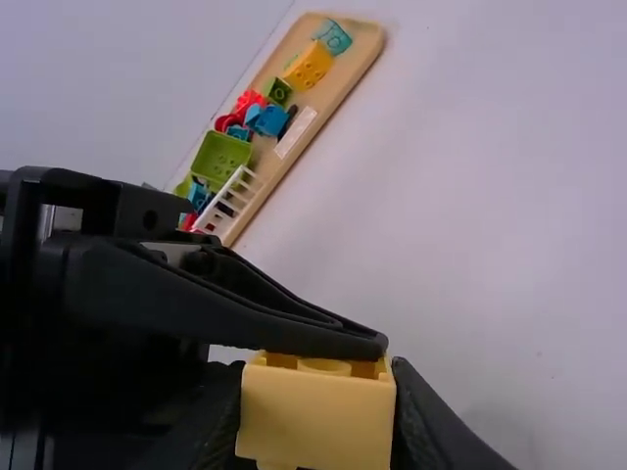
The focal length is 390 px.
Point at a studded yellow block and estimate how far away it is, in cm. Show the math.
Position in the image: (312, 64)
Endpoints: (291, 85), (327, 49)
Apparent size = √((327 - 291)² + (85 - 49)²) = 51 px
Actual size ≈ 6.2 cm
Depth = focal length × actual size / apparent size = 390 × 6.2 / 51 = 47.4 cm
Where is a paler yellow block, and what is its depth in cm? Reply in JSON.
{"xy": [314, 413], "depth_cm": 7.5}
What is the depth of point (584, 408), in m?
0.165
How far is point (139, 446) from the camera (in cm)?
9.4
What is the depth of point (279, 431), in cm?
7.6
